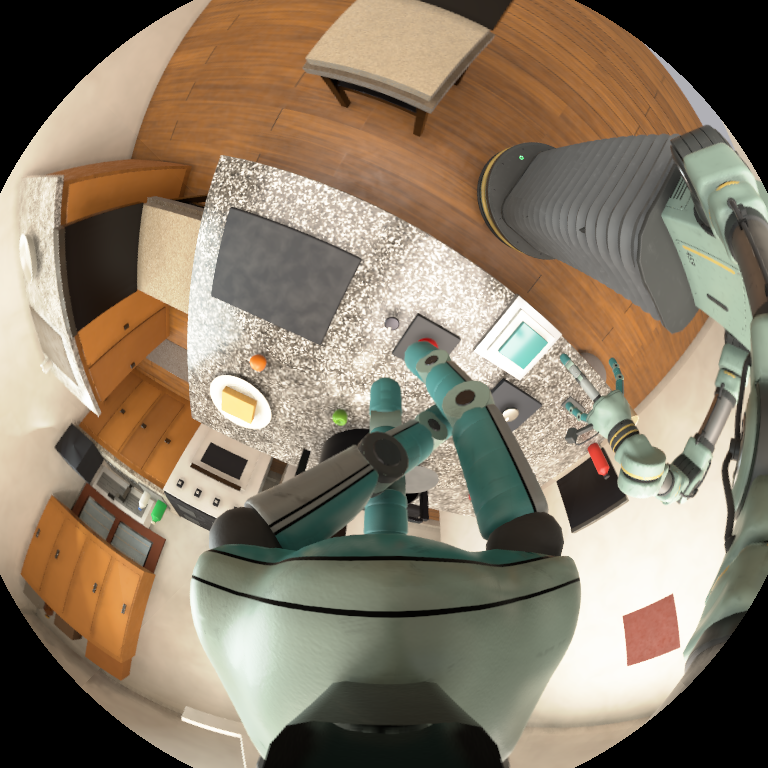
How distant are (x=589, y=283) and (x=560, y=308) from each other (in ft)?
0.879

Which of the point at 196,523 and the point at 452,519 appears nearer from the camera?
the point at 196,523

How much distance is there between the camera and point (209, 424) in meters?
0.957

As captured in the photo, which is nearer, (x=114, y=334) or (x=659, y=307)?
(x=659, y=307)

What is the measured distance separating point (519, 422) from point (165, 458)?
2.425 metres

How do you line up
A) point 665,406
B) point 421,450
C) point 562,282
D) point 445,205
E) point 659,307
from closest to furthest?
point 421,450, point 659,307, point 445,205, point 562,282, point 665,406

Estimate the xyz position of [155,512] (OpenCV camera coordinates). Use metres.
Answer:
(-1.860, 1.046, 1.328)

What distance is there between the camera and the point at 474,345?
0.651 metres

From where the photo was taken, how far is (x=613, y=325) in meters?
1.272

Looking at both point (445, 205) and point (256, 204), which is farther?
point (445, 205)

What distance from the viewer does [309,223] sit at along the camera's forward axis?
480 millimetres

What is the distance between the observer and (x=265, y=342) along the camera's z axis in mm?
683

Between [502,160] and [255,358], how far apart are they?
1159 mm

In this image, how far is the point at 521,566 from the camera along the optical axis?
0.108 ft

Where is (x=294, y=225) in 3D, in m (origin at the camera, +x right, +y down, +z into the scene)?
(-0.201, -0.357, 0.482)

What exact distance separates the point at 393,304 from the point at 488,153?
3.431 ft

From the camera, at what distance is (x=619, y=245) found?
286 mm

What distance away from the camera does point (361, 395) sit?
0.785 metres

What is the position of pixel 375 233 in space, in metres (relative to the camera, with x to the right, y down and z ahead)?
(-0.018, -0.325, 0.493)

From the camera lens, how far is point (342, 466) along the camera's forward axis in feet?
0.227

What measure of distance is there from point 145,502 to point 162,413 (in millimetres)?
827

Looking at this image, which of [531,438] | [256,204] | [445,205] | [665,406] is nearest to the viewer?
[256,204]

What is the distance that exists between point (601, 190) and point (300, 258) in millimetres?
710
